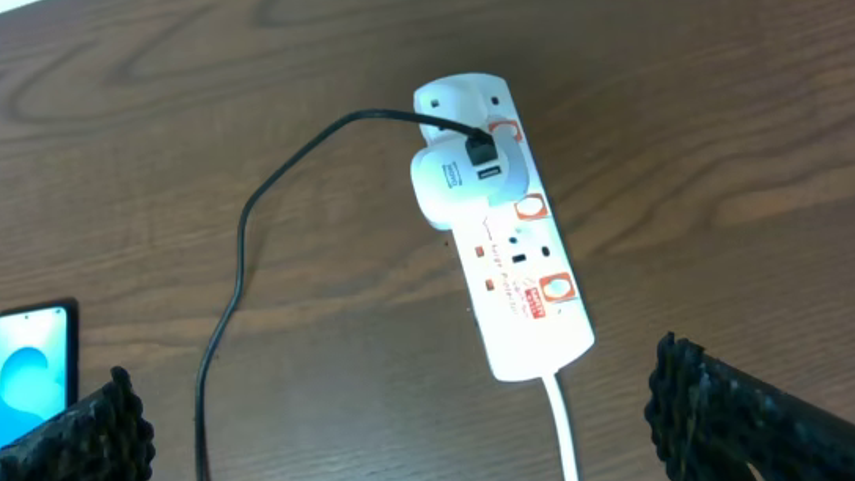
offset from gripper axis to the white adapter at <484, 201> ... right 2.4 inches / down 1.7 inches
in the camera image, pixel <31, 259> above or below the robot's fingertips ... above
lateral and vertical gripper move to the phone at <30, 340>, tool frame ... left 10.5 inches / down 6.6 inches
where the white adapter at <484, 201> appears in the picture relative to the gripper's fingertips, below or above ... above
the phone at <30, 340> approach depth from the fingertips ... 9.3 inches
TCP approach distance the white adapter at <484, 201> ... 8.2 inches
